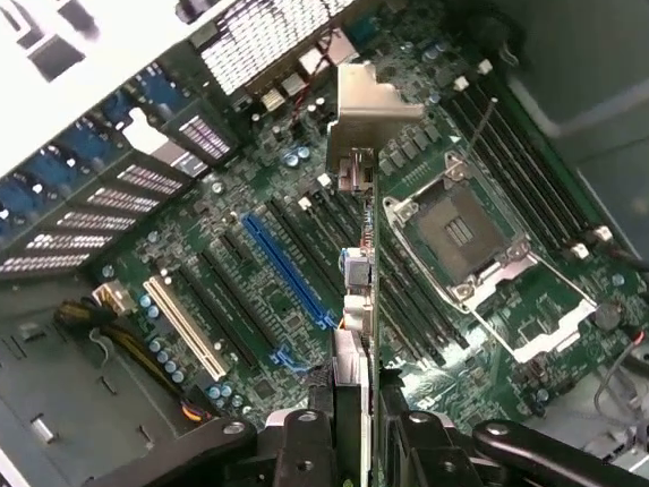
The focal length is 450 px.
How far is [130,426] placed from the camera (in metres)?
0.261

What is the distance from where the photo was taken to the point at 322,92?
0.318m

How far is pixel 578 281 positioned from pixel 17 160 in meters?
0.344

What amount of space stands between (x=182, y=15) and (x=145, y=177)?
4.23 inches

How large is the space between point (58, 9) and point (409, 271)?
30.6 cm

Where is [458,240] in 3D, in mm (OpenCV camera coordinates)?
(96, -2, 321)

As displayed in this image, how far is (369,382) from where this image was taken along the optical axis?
13.7 centimetres

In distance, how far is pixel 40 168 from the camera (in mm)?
199

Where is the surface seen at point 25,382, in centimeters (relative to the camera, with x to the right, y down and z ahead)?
(-14.6, 6.8, 21.5)

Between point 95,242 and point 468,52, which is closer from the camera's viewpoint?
point 95,242

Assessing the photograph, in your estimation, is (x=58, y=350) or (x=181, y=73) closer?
(x=181, y=73)

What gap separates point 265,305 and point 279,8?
0.190 metres

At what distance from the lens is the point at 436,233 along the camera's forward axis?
1.049ft

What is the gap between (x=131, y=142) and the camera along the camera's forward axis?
0.216 metres

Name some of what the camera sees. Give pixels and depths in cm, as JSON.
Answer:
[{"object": "motherboard", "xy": [306, 204], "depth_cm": 30.0}, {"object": "gpu", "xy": [357, 316], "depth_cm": 15.7}]

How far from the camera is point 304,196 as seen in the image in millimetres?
321

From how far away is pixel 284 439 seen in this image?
0.094 metres

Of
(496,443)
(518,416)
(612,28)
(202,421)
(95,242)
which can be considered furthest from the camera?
(518,416)
